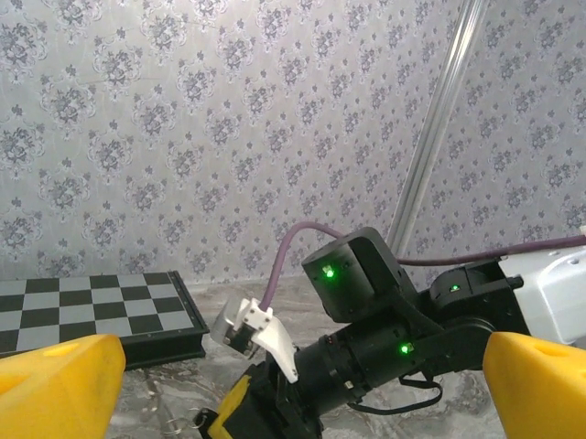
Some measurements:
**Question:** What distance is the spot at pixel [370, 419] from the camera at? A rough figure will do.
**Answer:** 47 cm

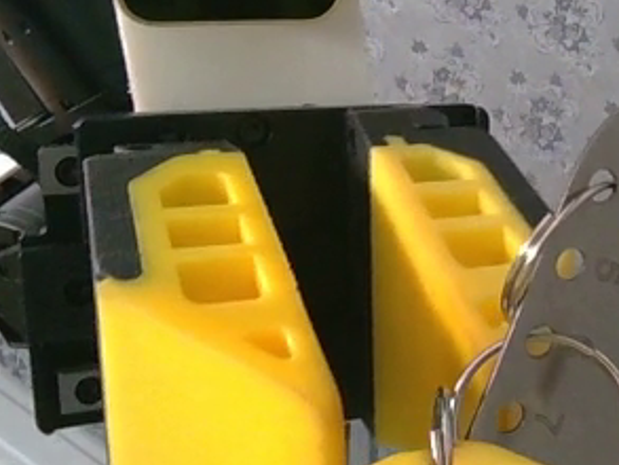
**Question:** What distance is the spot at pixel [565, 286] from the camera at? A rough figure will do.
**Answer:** 11 cm

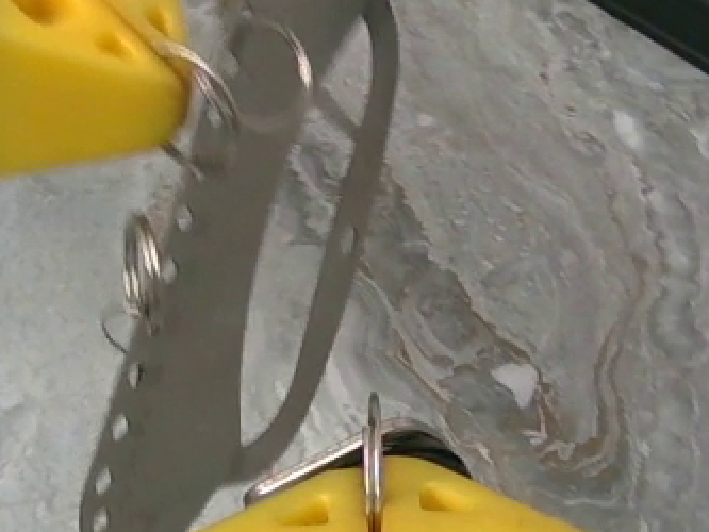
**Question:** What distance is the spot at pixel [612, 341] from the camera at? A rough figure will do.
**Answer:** 37 cm

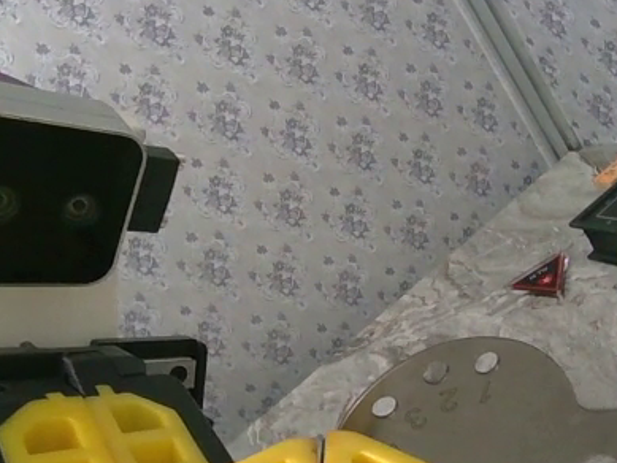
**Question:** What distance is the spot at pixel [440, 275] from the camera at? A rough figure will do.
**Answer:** 74 cm

